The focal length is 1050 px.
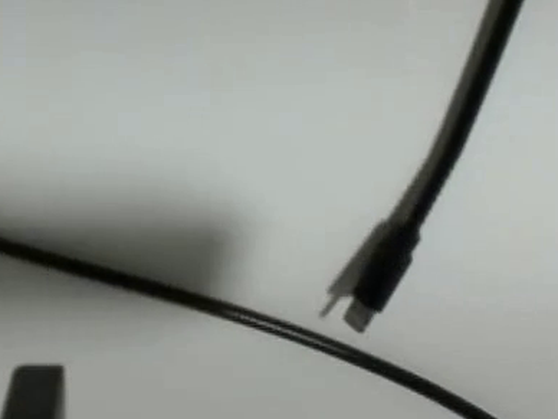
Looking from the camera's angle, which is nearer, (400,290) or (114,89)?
(114,89)

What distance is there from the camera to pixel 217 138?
225 mm

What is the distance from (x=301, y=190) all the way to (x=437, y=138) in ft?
0.101

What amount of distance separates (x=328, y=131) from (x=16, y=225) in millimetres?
70

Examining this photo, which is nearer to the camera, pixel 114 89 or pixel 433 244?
pixel 114 89

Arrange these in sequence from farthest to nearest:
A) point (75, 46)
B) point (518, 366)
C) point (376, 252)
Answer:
point (518, 366)
point (376, 252)
point (75, 46)

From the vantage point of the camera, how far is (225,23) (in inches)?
8.38

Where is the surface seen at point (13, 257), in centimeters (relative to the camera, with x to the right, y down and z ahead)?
(-5.9, 1.1, 23.1)

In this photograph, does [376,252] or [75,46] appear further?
[376,252]

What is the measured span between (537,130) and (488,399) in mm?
75

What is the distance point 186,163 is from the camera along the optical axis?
22.6 cm

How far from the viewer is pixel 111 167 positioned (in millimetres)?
224

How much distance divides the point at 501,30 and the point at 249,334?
0.290 feet

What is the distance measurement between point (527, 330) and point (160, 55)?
0.115 metres

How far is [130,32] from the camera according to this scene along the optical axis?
0.211m

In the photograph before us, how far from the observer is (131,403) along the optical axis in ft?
0.840

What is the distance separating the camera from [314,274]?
0.245 meters

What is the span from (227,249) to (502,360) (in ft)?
0.255

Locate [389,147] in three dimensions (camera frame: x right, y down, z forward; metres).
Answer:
(0.023, -0.013, 0.232)

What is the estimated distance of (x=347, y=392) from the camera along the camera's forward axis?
0.867ft

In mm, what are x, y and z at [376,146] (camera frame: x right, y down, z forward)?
(20, -13, 231)

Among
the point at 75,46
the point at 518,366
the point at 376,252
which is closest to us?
the point at 75,46

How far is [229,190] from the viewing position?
231 millimetres
